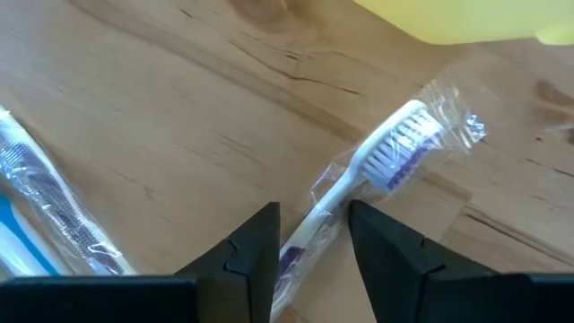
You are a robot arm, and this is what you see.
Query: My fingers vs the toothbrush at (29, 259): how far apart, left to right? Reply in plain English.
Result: The side-to-side move that centers the gripper on the toothbrush at (29, 259) is 4.5 in left.
